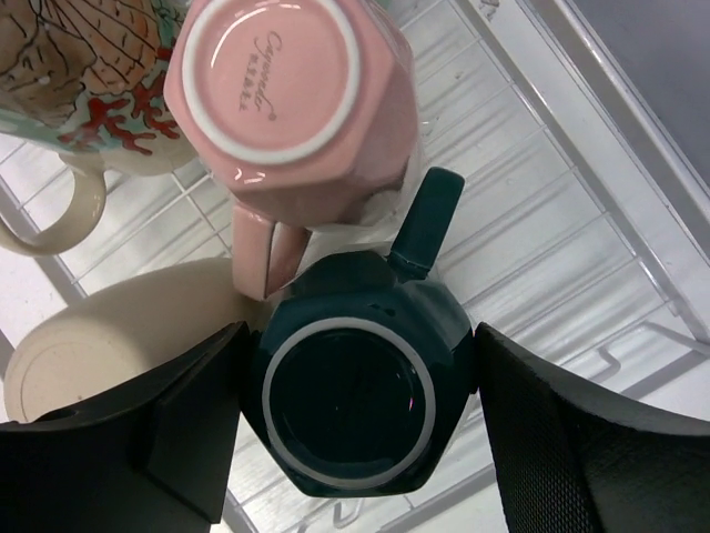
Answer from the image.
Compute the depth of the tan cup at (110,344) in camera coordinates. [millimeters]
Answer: 129 mm.
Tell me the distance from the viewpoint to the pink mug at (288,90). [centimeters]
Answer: 11.2 cm.
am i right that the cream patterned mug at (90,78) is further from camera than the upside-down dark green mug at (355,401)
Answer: Yes.
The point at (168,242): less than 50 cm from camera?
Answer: Yes.
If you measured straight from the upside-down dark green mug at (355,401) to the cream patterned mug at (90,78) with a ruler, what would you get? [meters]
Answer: 0.138 m.
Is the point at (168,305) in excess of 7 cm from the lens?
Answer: Yes.
